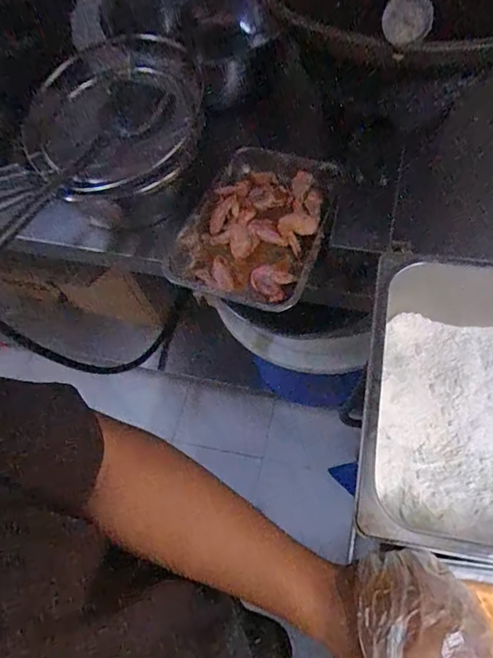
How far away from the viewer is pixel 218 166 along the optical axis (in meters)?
0.730

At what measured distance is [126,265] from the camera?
2.472 ft

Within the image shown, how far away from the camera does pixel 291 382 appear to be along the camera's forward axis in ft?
4.410

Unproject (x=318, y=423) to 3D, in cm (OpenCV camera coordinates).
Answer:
(22.2, 29.3, 136.2)

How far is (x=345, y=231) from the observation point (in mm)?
631

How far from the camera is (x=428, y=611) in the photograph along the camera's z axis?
323 millimetres

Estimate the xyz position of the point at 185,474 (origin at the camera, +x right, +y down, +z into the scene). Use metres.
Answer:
(-0.053, 0.127, 0.394)

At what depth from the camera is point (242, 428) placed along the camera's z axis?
141.8cm

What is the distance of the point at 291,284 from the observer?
654mm

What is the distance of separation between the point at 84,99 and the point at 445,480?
794mm

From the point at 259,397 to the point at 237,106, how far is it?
0.866 metres

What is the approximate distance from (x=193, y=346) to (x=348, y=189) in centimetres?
78.3

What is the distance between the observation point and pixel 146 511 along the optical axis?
37.6cm

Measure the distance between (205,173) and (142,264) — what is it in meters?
0.175

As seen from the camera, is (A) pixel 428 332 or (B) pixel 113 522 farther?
(A) pixel 428 332

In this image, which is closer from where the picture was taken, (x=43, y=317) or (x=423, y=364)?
(x=423, y=364)

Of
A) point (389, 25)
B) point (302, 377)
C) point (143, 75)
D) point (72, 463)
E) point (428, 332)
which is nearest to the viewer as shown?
point (72, 463)

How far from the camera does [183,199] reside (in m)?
0.733

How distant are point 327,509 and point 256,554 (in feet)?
3.430

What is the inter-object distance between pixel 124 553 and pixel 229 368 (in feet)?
3.291

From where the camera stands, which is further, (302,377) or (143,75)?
(302,377)

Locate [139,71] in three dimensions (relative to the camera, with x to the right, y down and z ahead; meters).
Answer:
(-0.169, -0.408, 0.741)

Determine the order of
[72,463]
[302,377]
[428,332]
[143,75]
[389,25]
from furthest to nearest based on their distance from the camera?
[302,377]
[143,75]
[428,332]
[389,25]
[72,463]
